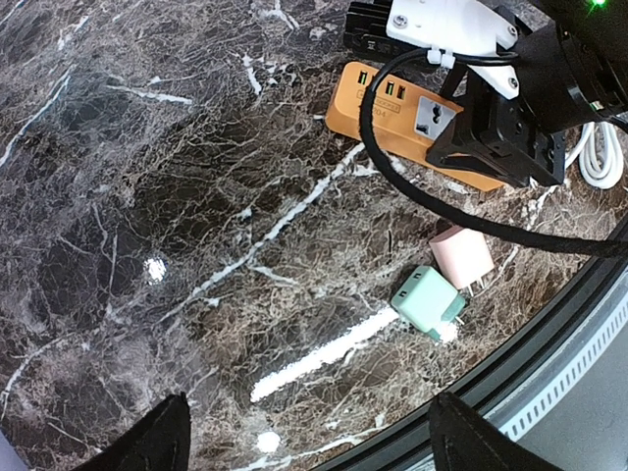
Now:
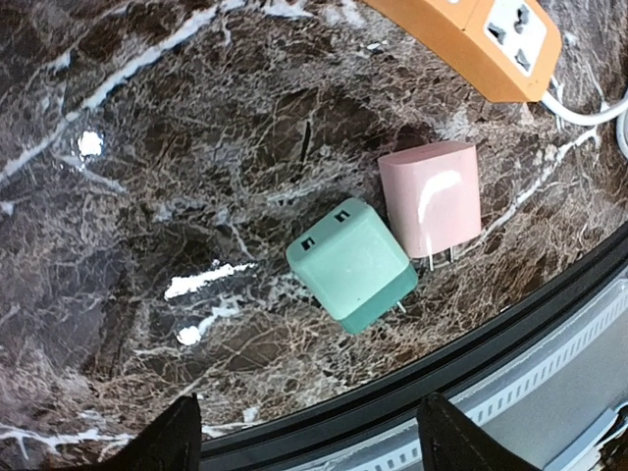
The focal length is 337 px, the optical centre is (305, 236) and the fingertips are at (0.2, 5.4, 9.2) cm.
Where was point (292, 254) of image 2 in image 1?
[395, 302]
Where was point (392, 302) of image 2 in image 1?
[452, 317]
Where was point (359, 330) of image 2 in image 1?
[439, 342]
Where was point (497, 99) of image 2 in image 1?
[487, 188]
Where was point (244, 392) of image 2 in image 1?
[375, 402]
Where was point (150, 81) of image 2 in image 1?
[303, 221]
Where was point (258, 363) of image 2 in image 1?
[382, 378]
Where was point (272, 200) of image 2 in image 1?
[378, 276]
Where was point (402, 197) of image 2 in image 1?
[445, 258]
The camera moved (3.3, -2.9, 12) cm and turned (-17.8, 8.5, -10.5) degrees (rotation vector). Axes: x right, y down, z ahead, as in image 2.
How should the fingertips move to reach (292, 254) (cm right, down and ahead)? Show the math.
Match in image 1: (395, 302)
Lens distortion: small
Without the rotation = (395, 302) rotated by (17.8, -8.5, 10.5) degrees = (338, 207)
Parallax in y = 207 - 254 = -47 px
Pixels from centre = 207 - 236 = -29 px
Depth = (focal length * move down - pixels from centre * move ahead) / parallax = (337 * (-2.9) - (-29) * 12) / (-47) = (-977.3 - (-348)) / (-47) = -629.3 / (-47) = 13.4 cm
Right of the camera = (x - centre x) * depth / focal length = (292 - 305) * 13.4 / 337 = -0.5 cm
Down from the camera = (y - centre y) * depth / focal length = (254 - 236) * 13.4 / 337 = 0.7 cm
Offset = (right, down, depth) - fingertips = (-0.5, 0.7, 13.4) - (0.2, 5.4, 9.2) = (-0.7, -4.7, 4.2) cm
Would the fingertips close on that exact spot? no
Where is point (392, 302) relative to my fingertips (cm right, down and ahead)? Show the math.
Match in image 1: (452, 317)
Lens distortion: too large to triangulate
Depth by eye ~ 14.0 cm
Right of the camera = (x - centre x) * depth / focal length = (392 - 305) * 14.0 / 337 = 3.6 cm
Down from the camera = (y - centre y) * depth / focal length = (302 - 236) * 14.0 / 337 = 2.7 cm
Offset = (right, down, depth) - fingertips = (3.6, 2.7, 14.0) - (0.2, 5.4, 9.2) = (3.4, -2.7, 4.8) cm
Would the fingertips close on that exact spot? no
